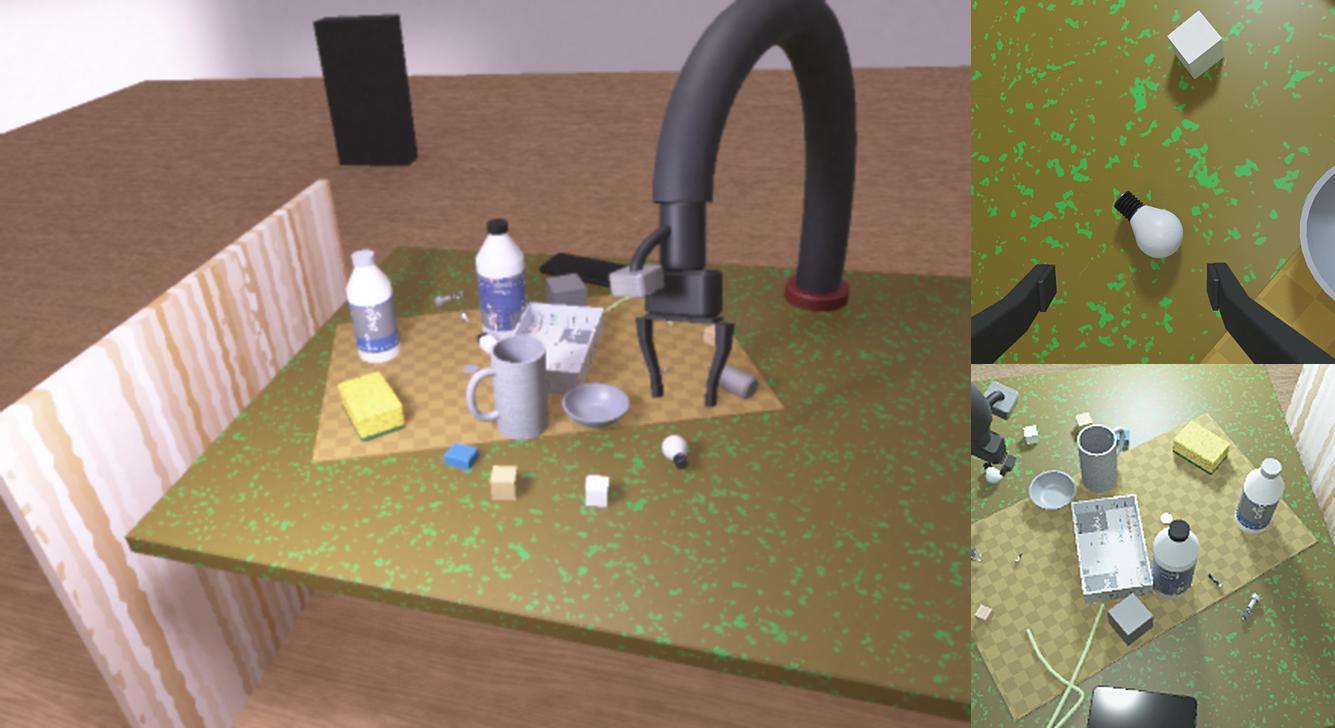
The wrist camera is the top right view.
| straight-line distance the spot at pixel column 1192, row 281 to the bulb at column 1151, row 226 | 1.9 in. |
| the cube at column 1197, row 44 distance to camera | 7.3 in. |
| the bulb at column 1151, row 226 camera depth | 7.0 in. |
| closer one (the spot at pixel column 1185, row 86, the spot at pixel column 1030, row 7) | The spot at pixel column 1185, row 86. |
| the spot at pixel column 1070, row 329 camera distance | 8.5 in. |
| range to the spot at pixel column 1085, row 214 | 8.6 in. |
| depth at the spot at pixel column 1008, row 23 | 9.9 in. |
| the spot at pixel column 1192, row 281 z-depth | 7.8 in. |
